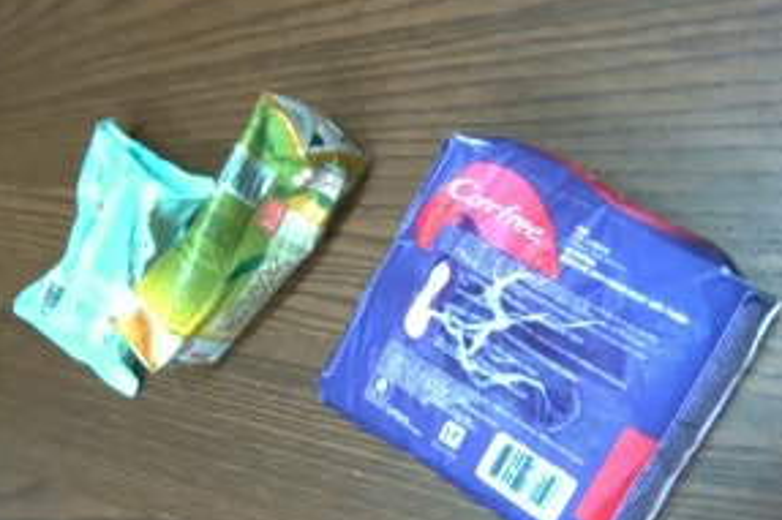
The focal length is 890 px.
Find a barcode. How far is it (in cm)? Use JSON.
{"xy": [519, 472], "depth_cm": 31.4}
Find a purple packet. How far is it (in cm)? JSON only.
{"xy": [559, 322], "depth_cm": 31.3}
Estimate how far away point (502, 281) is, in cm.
32.3
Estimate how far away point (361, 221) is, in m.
0.42
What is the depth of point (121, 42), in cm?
50.0
